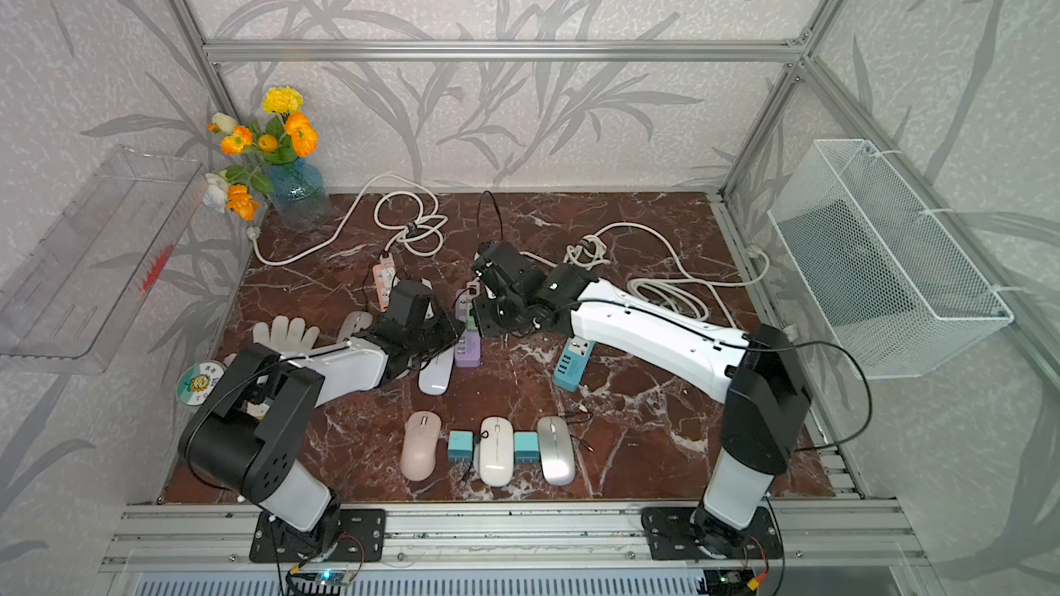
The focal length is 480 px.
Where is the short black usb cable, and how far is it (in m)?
(581, 407), 0.884 m
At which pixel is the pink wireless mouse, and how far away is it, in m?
(422, 429), 0.828 m
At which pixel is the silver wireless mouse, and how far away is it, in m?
(555, 438), 0.827 m
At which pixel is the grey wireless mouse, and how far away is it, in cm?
(354, 319), 97.5 cm
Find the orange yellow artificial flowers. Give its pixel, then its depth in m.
(285, 134), 0.808 m
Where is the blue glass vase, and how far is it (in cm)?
(302, 203), 108.5 cm
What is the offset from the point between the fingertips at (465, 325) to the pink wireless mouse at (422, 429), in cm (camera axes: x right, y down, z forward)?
-7.2, 15.8, -10.2
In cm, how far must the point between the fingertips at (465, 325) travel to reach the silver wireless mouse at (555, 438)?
25.5
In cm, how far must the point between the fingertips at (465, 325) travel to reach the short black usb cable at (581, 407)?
25.9
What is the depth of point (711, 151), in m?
1.191
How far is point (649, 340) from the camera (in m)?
0.514
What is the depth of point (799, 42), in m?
0.948
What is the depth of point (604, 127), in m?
1.138
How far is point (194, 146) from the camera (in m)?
0.979
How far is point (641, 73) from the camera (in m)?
1.035
